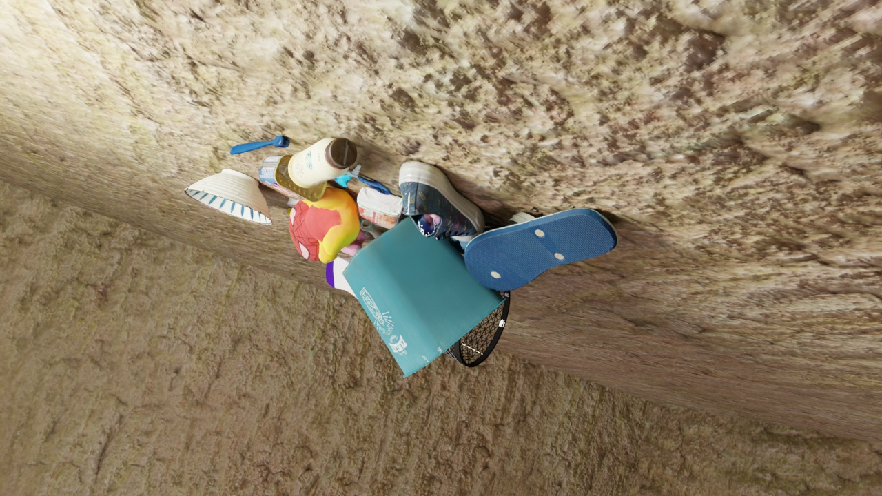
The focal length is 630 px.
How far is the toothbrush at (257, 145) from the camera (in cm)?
100.0
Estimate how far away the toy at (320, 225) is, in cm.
118.4
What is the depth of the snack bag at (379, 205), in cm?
110.2
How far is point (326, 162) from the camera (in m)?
0.870
